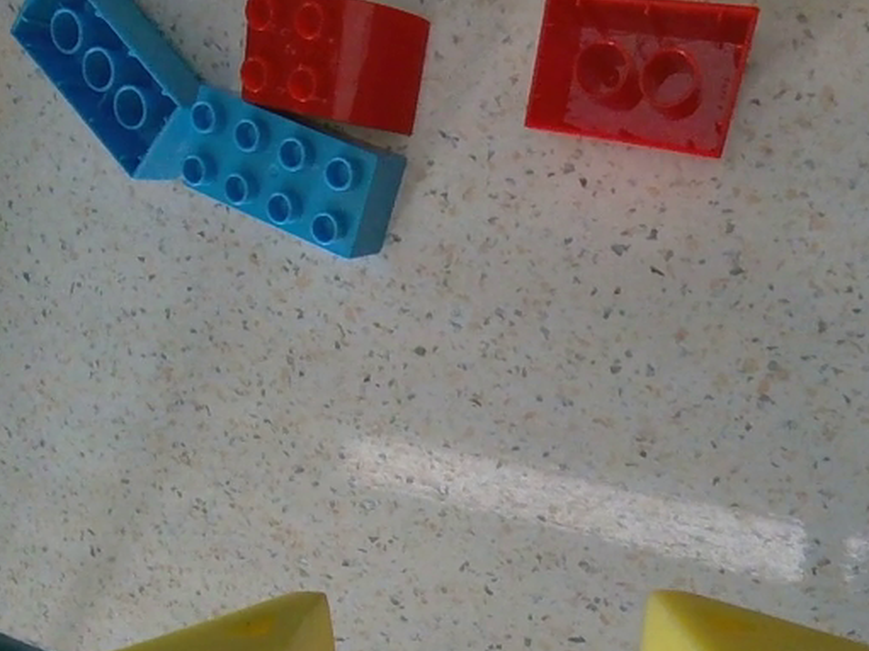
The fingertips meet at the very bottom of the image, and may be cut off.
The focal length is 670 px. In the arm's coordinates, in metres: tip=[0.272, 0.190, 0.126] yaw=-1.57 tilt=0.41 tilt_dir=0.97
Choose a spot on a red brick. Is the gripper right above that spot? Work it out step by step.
Red brick: at (339, 56)
Going straight down, the gripper lands at: (614, 407)
Gap right in the picture ≈ -0.074 m
Gap up in the picture ≈ 0.099 m
Picture right, in the arm's axes = (cos(yaw), sin(yaw)) = (cos(-1.57), sin(-1.57)) = (0.001, -1.000)
Picture up, in the arm's axes = (-sin(yaw), cos(yaw)) = (1.000, 0.001)
Move = gap right · picture right + gap up · picture up = -0.074 · (0.001, -1.000) + 0.099 · (1.000, 0.001) = (0.099, 0.074) m
Target = tip + move = (0.272, 0.190) + (0.099, 0.074) = (0.371, 0.264) m
Length of the move = √(0.099² + 0.074²) = 0.124 m
Lined up (within 0.02 m)? 0.124 ≥ 0.02, so no
